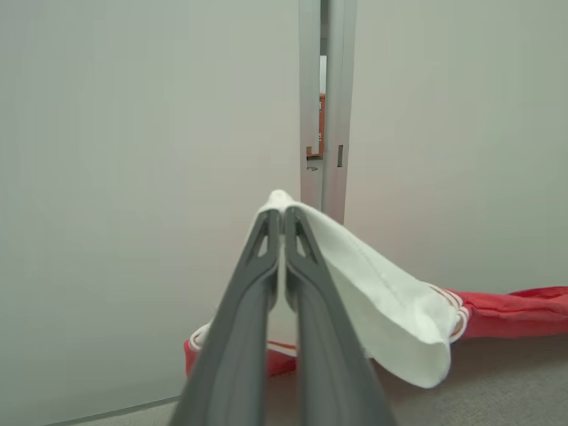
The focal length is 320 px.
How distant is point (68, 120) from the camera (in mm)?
355

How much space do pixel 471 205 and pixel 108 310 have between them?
0.64 m

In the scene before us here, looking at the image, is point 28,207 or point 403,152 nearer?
point 28,207

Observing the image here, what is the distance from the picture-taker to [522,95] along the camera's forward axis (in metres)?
0.53

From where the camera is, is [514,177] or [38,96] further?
[514,177]

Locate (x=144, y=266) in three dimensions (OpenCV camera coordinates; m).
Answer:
(-0.203, 0.078, 0.450)

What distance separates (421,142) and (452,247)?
0.738 feet

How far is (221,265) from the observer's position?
483mm

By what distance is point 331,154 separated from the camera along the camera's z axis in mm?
471

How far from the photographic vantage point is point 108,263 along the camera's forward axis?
433 mm

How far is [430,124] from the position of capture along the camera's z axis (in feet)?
1.63

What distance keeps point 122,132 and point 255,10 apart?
22.5 cm

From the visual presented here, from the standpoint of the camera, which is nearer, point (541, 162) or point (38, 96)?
point (38, 96)

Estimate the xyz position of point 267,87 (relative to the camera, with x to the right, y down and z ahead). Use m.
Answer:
(-0.021, -0.168, 0.407)

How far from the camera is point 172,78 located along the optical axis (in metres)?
0.37

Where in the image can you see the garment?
[405,307]

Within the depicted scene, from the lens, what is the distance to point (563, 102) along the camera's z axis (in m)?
0.56

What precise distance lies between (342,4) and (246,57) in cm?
14.8
